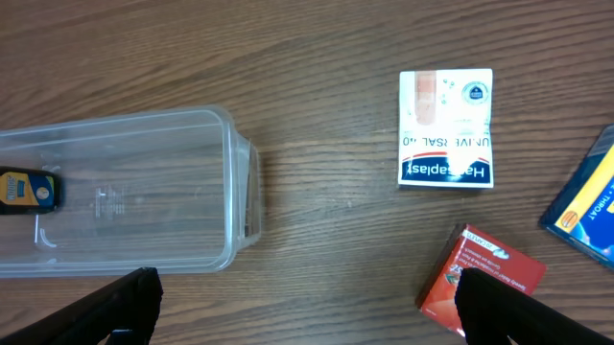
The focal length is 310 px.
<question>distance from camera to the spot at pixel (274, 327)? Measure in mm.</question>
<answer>320 millimeters</answer>
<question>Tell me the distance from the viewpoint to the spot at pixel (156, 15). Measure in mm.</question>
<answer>395 millimeters</answer>
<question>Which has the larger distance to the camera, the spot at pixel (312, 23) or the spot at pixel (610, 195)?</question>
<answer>The spot at pixel (312, 23)</answer>
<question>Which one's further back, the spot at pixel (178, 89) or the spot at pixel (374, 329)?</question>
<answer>The spot at pixel (178, 89)</answer>
